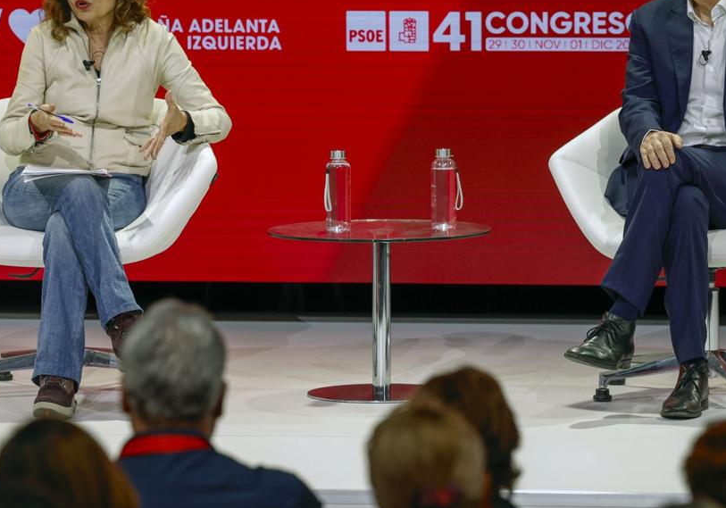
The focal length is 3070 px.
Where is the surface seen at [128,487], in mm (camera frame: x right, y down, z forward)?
(-245, 243, 3201)

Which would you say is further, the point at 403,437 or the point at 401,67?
the point at 401,67

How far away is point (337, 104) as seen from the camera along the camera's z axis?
37.8 feet

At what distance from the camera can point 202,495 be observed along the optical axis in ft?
12.5

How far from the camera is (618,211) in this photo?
8911 millimetres

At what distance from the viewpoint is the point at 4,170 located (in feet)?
31.4

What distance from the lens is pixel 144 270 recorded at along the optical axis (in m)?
11.6

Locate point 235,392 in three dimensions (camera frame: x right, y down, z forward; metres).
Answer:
(-0.38, 0.41, 9.18)

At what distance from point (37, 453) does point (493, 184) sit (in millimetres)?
8406

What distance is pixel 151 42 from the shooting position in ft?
30.7

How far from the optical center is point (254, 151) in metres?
11.6

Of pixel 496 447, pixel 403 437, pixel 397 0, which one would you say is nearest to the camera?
pixel 403 437

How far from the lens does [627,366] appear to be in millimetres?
8885

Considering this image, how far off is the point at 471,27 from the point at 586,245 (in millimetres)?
941

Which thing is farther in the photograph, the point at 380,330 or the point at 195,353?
the point at 380,330

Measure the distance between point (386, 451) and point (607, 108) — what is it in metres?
8.19

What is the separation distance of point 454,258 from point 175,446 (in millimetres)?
7599

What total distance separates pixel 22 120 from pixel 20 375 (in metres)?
1.16

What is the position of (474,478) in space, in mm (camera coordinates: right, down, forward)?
(118, 237, 3245)

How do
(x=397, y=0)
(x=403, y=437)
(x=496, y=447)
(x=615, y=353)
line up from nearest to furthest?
(x=403, y=437), (x=496, y=447), (x=615, y=353), (x=397, y=0)

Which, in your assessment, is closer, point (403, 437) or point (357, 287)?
point (403, 437)

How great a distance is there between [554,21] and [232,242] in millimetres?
1498

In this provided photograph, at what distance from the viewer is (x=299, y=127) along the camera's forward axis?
11.6 metres
